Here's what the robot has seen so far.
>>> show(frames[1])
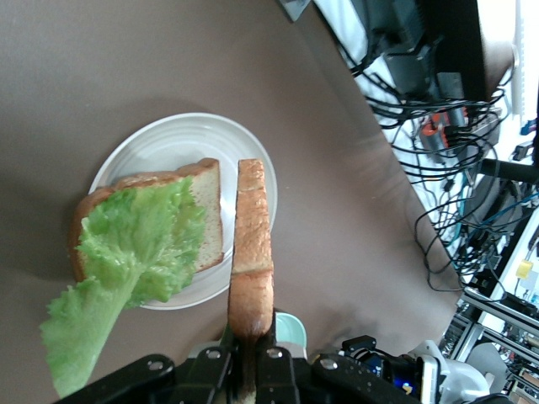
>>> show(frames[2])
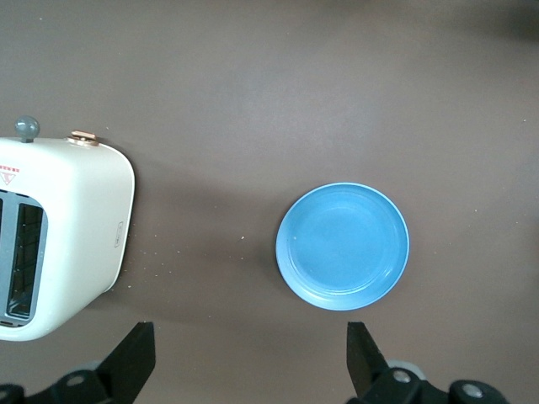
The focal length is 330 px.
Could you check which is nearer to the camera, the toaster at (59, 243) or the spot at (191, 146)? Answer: The toaster at (59, 243).
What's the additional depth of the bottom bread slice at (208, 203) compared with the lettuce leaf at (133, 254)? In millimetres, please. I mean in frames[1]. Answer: 70mm.
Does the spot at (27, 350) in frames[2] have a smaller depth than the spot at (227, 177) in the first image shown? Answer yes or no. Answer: No.
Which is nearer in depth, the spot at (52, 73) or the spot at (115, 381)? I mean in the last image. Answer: The spot at (115, 381).
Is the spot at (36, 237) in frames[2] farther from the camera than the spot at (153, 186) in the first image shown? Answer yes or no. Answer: Yes.
